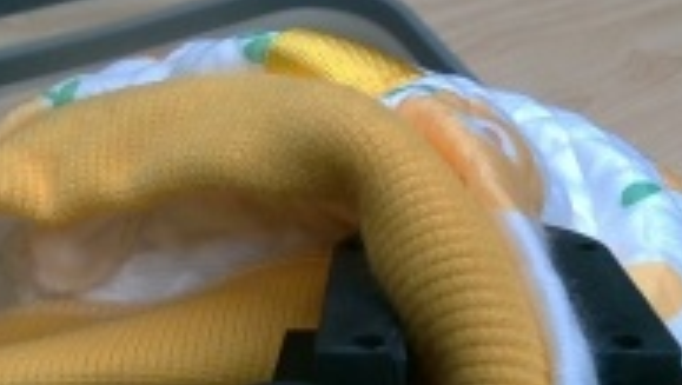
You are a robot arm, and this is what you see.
Guess how far the yellow ribbed cuff at column 224, row 150 is from the lens. (Unit: inches) roughly 3.9 in
How far is point column 40, row 238 from where the picture was taken (inches)? roughly 4.8 in
how far away is point column 174, row 121 from the yellow ribbed cuff at column 224, row 150
(Unit: inches) roughly 0.3 in
